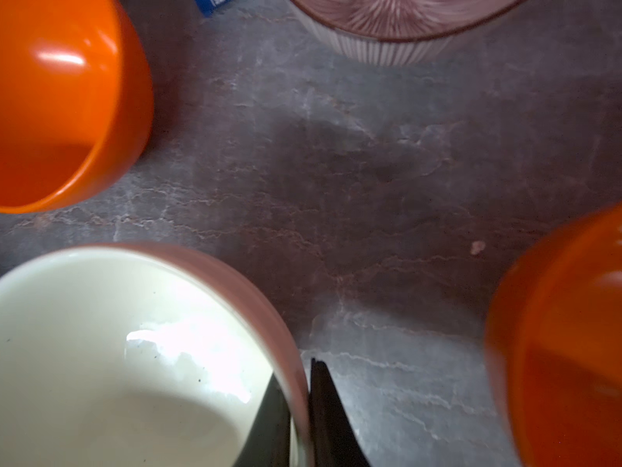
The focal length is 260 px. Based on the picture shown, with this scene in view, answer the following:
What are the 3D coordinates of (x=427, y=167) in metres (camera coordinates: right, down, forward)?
(0.060, -0.032, 0.140)

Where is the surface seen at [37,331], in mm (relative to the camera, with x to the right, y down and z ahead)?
(-101, 34, 92)

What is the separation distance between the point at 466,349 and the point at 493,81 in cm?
12.6

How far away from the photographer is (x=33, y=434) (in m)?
0.094

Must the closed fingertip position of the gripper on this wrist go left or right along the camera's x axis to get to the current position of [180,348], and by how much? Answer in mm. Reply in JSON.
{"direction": "left", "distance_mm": 55}

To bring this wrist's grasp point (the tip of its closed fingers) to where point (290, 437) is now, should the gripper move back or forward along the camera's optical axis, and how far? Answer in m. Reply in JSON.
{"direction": "back", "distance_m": 0.025}

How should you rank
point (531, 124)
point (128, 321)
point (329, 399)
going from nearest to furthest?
point (329, 399) → point (128, 321) → point (531, 124)

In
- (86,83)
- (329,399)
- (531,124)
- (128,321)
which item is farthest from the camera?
(86,83)

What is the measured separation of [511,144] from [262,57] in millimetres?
141

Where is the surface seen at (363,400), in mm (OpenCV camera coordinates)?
(28, 83, 143)

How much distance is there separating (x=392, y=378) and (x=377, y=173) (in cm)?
10.1

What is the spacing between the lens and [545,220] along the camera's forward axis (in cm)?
13.2

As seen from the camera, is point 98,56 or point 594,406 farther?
point 98,56

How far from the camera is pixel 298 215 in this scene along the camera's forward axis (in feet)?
0.489

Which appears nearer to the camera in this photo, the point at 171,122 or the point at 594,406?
the point at 594,406

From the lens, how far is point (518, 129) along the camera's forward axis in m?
0.134

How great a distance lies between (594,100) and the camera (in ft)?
0.424

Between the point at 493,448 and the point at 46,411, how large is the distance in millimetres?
198

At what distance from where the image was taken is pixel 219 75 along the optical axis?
156 mm

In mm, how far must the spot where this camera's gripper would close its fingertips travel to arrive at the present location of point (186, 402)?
60

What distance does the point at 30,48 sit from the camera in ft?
0.475

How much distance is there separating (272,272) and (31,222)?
0.183 m

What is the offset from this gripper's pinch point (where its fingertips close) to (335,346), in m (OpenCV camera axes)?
(0.018, 0.008, 0.049)

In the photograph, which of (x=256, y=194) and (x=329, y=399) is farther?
(x=256, y=194)

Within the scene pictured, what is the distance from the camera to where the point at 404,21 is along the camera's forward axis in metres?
0.133

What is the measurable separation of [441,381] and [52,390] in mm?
174

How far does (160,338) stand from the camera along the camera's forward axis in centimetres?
11.8
